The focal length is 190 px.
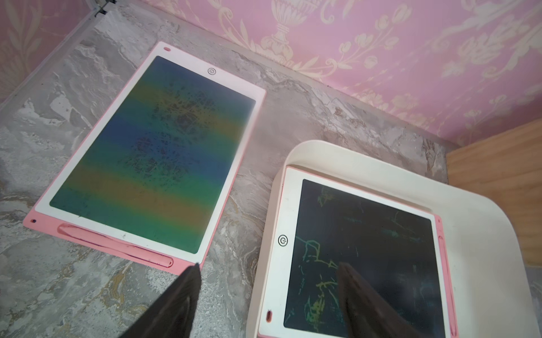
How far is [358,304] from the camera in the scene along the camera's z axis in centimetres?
7.6

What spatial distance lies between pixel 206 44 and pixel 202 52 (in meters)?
0.022

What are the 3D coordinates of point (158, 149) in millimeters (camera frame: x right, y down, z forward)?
(-147, -21, 254)

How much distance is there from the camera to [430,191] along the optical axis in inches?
11.89

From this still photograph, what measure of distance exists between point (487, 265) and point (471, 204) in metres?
0.118

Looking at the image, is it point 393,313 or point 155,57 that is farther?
point 155,57

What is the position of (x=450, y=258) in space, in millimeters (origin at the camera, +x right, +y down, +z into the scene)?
(309, 147, 322)

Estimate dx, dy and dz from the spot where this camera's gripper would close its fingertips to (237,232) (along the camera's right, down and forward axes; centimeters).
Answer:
(-4.1, 3.3, 15.8)

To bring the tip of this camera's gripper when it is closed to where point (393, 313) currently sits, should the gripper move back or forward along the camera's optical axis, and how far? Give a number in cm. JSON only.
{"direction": "back", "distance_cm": 3.1}

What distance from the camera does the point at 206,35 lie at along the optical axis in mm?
342

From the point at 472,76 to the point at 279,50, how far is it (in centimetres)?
32.9

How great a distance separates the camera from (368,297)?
0.071 m

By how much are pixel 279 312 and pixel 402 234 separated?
227mm

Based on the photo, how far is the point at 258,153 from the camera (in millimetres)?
296

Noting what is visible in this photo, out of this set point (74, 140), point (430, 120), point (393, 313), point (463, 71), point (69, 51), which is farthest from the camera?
point (430, 120)

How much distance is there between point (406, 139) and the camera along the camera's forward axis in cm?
39.1

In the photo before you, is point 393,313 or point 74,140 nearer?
point 393,313

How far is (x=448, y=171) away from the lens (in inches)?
15.22

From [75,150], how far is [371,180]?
411 mm

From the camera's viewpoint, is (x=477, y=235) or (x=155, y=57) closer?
(x=155, y=57)

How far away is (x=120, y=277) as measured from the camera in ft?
0.678

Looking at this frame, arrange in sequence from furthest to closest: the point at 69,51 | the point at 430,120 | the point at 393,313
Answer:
the point at 430,120 → the point at 69,51 → the point at 393,313

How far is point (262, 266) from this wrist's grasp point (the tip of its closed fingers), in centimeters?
12.3

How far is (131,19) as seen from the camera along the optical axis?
0.310m

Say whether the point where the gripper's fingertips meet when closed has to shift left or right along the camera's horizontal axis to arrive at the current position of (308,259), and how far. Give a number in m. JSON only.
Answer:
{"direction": "right", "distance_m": 0.053}

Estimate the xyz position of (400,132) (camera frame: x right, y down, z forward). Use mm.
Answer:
(274, -65, 393)

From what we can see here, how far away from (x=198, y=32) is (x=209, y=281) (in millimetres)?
375
